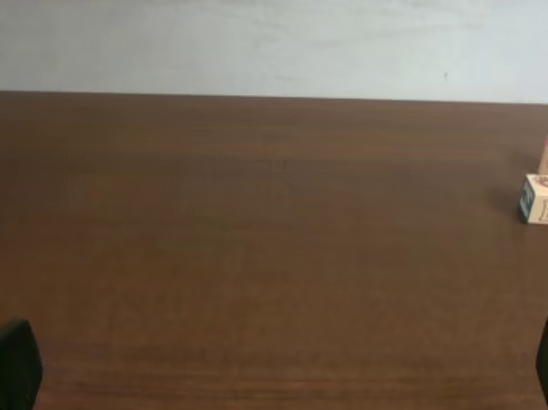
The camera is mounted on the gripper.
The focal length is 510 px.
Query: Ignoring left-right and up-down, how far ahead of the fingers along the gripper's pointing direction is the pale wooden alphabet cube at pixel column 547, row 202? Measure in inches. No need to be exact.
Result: 11 in
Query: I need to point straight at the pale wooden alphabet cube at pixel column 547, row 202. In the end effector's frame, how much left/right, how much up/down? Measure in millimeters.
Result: 200 mm right; 129 mm down
